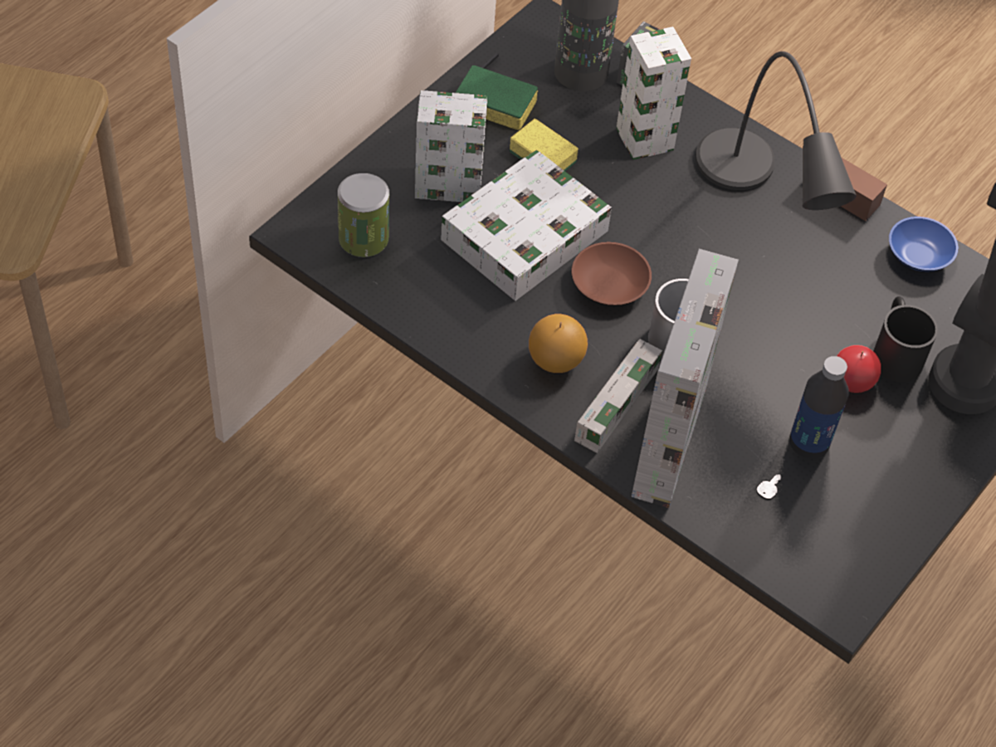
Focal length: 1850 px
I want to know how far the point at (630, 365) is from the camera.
260 cm

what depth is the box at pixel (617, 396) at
256 cm

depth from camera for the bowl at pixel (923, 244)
281 cm

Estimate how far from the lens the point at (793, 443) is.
258 cm

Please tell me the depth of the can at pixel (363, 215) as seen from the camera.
266 cm

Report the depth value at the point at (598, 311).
271 cm

